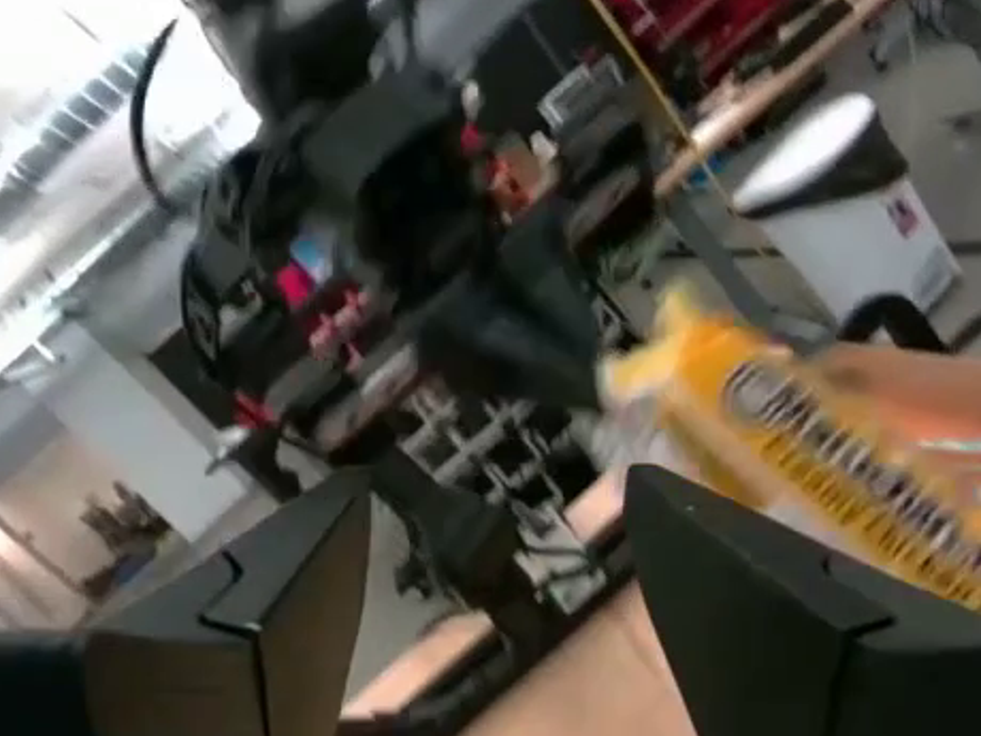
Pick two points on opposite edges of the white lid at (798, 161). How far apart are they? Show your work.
Real size: about 45.8 cm
Edge pixels: (749, 211), (864, 96)
Apparent size = sqrt((864 - 749)^2 + (211 - 96)^2) = 163 px
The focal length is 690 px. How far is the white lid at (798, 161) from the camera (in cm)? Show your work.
Depth = focal length * real size / apparent size = 690 * 45.8 / 163 = 193.9 cm
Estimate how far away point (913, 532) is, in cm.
16.8
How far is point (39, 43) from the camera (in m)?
3.503
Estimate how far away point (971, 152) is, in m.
2.543
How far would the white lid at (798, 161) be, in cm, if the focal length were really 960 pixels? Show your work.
Depth = focal length * real size / apparent size = 960 * 45.8 / 163 = 269.7 cm
